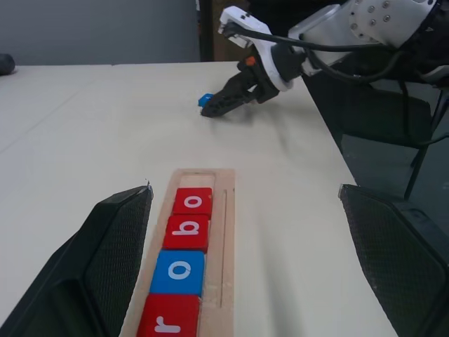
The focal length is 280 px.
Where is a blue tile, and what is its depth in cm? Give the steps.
Location: (178, 274)
Edges: (155, 270), (202, 273)
Span in pixels = √((202 − 155)² + (273 − 270)²) = 47 px
Physical span ≈ 3.0 cm
Distance = focal length × physical span ÷ span in pixels = 280 × 3.0 ÷ 47 = 17.9 cm
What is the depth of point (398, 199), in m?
0.079
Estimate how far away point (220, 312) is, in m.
0.157
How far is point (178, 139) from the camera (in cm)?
33.0
